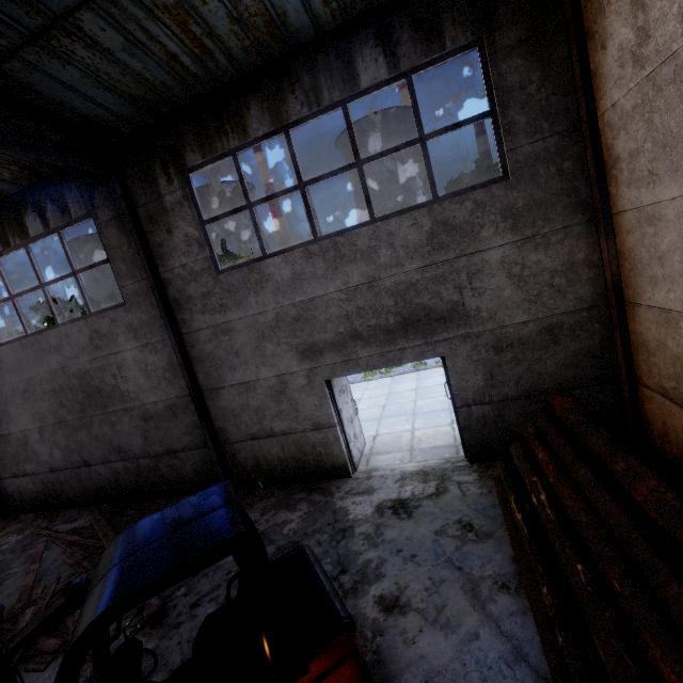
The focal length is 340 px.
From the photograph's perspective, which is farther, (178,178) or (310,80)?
(178,178)

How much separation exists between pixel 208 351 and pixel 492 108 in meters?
6.80

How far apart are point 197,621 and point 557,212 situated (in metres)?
8.02

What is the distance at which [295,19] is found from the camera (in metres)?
5.19

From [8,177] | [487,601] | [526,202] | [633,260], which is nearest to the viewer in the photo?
[487,601]

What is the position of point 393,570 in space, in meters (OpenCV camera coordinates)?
(0.71, 3.15, 4.70)

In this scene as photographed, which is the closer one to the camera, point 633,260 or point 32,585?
point 633,260

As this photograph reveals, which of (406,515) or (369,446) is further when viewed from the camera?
(369,446)

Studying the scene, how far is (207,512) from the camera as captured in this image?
293 centimetres

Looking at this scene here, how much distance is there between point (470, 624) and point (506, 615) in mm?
410

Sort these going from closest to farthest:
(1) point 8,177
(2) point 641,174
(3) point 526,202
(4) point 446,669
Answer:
(4) point 446,669 → (2) point 641,174 → (3) point 526,202 → (1) point 8,177

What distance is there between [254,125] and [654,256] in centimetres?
646

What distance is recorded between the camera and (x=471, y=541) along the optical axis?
4.82 meters

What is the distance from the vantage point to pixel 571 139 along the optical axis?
508 centimetres

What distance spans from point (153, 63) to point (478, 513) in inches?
340

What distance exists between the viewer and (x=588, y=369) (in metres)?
5.71

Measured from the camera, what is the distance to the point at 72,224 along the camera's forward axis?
759cm

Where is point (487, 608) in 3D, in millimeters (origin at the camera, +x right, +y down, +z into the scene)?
(1649, 3026, 3865)

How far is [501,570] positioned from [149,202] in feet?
28.3

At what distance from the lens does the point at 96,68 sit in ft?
17.0

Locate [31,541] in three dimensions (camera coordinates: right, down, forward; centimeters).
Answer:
(-762, 492, 839)

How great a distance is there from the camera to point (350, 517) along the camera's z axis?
6027mm

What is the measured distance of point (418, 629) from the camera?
385cm
